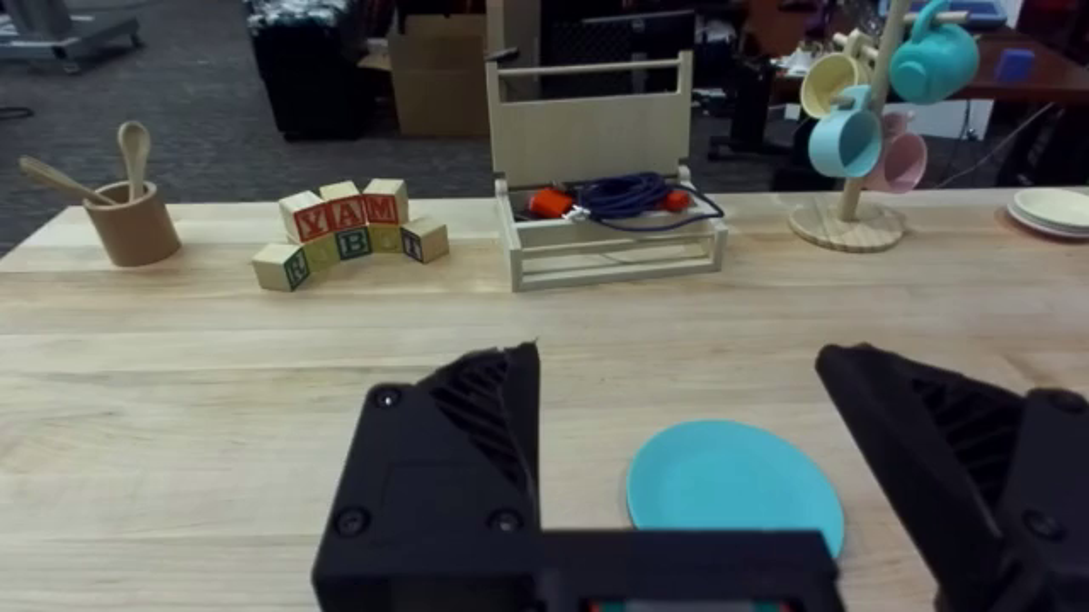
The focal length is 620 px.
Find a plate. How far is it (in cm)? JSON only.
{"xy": [720, 476], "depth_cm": 36.0}
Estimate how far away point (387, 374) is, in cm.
44.0
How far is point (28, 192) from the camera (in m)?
2.55
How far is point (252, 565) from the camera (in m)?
0.32
